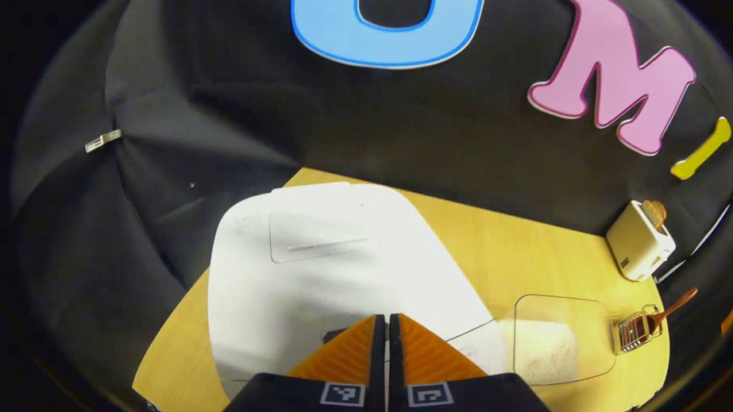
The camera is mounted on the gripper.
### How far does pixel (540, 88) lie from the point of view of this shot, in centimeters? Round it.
29cm

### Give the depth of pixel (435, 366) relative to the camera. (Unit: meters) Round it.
0.08m

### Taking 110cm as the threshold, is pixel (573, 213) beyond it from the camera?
No

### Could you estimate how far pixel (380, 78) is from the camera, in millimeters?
364mm

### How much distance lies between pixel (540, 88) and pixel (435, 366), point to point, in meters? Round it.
0.42m

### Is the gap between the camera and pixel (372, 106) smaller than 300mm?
No

